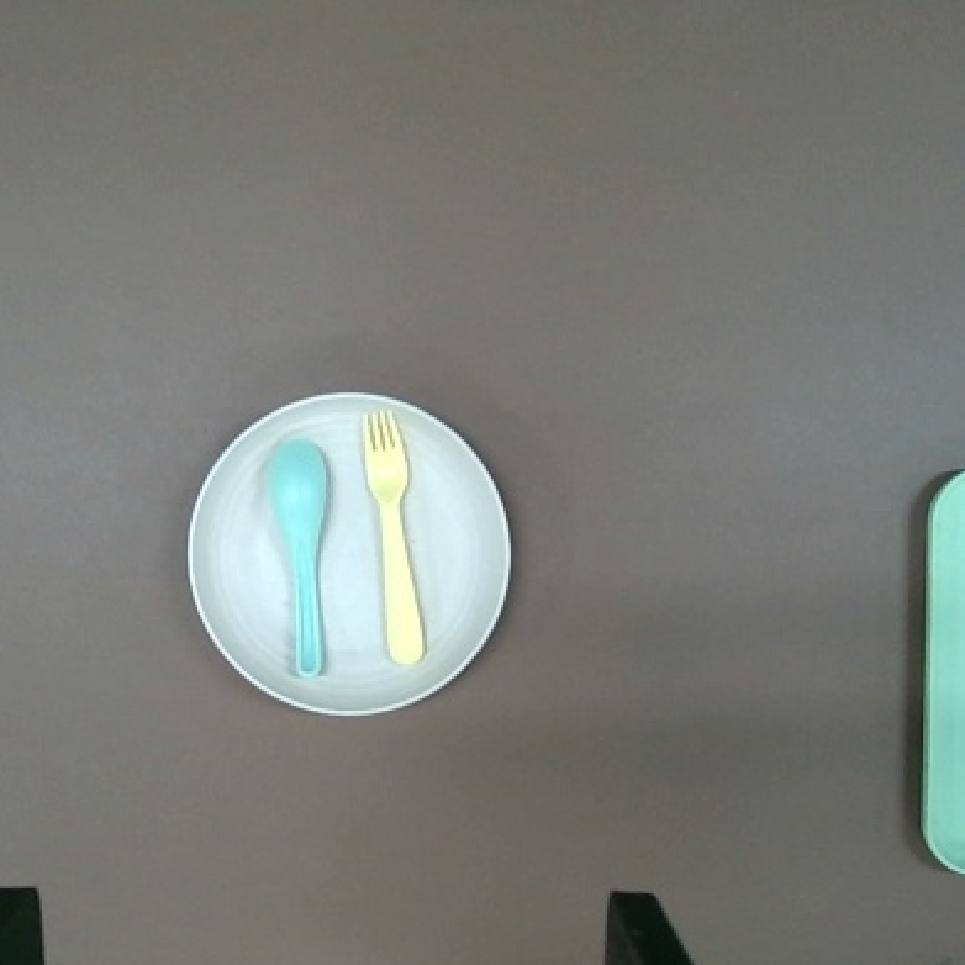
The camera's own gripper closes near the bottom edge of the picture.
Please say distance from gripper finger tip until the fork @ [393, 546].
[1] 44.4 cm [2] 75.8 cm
[1]
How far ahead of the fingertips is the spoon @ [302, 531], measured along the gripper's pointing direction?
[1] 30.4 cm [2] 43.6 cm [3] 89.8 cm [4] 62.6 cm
[2]
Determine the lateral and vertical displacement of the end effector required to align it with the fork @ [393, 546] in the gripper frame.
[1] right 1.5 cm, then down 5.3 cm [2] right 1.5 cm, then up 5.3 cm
[2]
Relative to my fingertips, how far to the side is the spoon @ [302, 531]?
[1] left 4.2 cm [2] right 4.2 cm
[1]
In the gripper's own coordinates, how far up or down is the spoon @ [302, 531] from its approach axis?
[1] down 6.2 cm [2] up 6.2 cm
[2]
